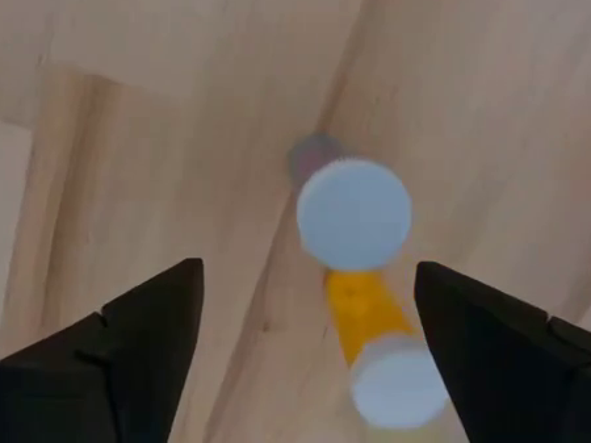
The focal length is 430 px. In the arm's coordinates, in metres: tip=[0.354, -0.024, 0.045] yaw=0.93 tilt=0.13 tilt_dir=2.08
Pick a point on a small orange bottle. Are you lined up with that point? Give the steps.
Small orange bottle: at (361, 314)
Spot straight below the gripper: (298, 229)
Offset right in the image ≈ 0.017 m
Offset up in the image ≈ -0.019 m
Image right, in the arm's axes = (cos(yaw), sin(yaw)) = (cos(0.93), sin(0.93)) = (0.598, 0.802)
Image up, in the arm's axes = (-sin(yaw), cos(yaw)) = (-0.802, 0.598)
Move = offset right · image right + offset up · image up = 0.017 · (0.598, 0.802) + (-0.019) · (-0.802, 0.598) = (0.025, 0.002) m
Goal = tip + move = (0.354, -0.024) + (0.025, 0.002) = (0.379, -0.022) m
Distance to move = √(0.025² + 0.002²) = 0.025 m
Lined up (within 0.02 m)? 0.025 ≥ 0.02, so no
